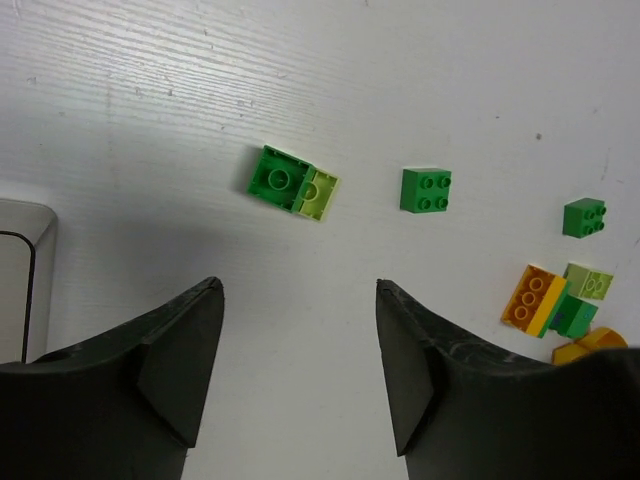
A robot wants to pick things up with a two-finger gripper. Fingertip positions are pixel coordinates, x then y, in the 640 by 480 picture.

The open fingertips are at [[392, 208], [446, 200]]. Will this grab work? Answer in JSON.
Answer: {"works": true}

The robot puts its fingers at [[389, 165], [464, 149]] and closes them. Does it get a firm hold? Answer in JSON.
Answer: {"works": false, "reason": "slips"}

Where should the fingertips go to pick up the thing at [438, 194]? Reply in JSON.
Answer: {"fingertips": [[414, 220], [424, 157]]}

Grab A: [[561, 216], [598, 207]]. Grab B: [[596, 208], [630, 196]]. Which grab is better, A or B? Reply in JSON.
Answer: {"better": "A", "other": "misses"}

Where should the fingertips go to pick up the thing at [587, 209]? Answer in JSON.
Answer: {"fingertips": [[561, 255], [598, 176]]}

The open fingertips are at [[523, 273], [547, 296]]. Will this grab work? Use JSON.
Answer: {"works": true}

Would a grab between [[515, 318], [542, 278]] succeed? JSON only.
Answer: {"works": false, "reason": "too_narrow"}

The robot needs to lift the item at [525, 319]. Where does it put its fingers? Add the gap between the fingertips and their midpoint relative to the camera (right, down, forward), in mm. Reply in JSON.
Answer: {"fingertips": [[502, 331], [547, 260]], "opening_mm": 85, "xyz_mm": [216, 53, 397]}

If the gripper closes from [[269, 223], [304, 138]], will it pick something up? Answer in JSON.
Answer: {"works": true}

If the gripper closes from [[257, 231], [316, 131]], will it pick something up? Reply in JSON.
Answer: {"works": true}

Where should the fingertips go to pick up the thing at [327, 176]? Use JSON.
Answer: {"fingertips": [[270, 218], [301, 143]]}

